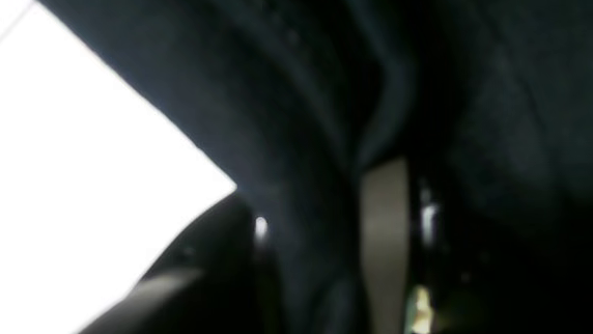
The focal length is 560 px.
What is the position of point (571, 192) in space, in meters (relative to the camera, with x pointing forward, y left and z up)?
(0.090, -0.046, -0.004)

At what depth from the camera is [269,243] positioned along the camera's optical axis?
0.090 metres

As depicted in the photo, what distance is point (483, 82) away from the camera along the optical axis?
0.093 meters

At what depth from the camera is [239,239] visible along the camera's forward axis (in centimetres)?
8.9

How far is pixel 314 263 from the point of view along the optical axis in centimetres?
9.0

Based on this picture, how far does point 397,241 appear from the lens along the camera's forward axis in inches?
3.52

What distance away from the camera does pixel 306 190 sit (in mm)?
90

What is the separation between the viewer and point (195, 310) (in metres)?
0.074

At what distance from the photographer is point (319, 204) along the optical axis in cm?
9.0

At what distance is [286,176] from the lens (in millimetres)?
89
